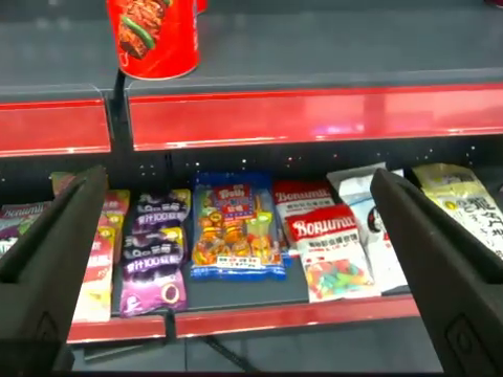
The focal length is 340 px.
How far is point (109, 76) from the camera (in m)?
0.26
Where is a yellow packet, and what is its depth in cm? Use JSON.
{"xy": [452, 186], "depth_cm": 69.6}
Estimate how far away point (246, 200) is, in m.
0.66
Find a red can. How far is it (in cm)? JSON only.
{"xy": [154, 24], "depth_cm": 22.7}
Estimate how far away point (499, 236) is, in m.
0.62
